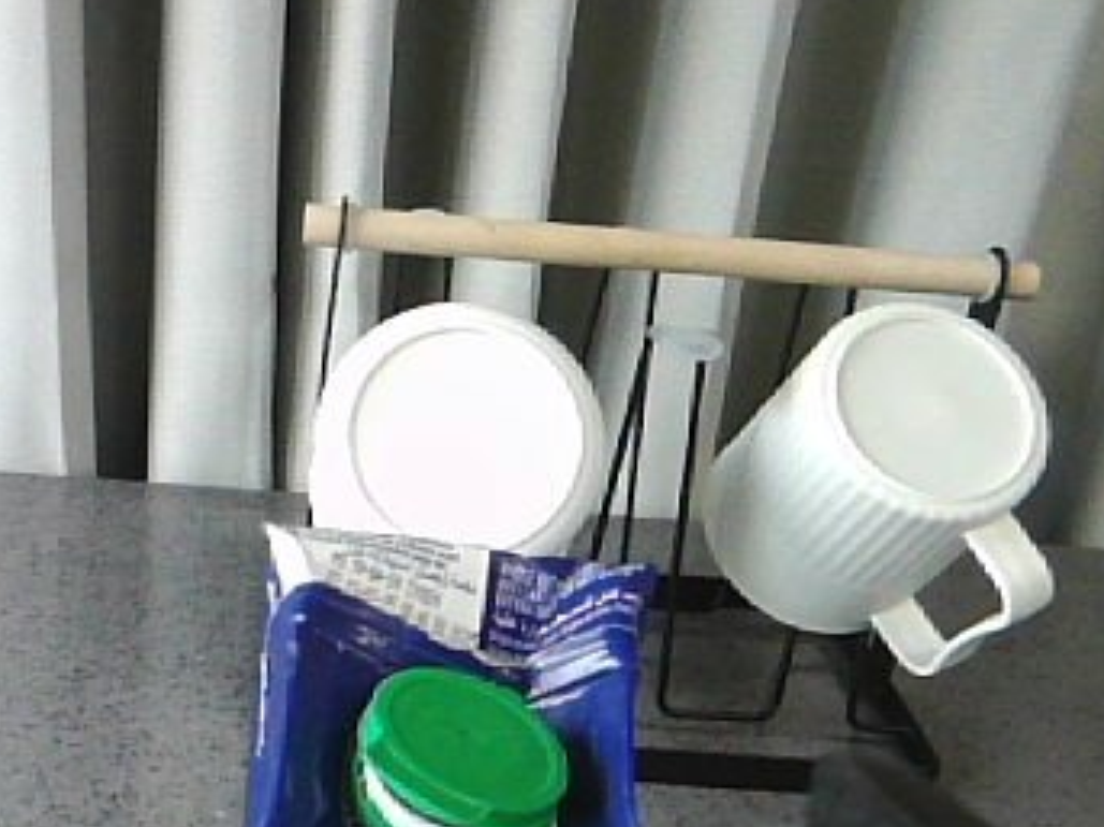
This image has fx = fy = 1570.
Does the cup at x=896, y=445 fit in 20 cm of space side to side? yep
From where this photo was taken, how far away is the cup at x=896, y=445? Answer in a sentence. The cup at x=896, y=445 sits about 46.5 cm away.
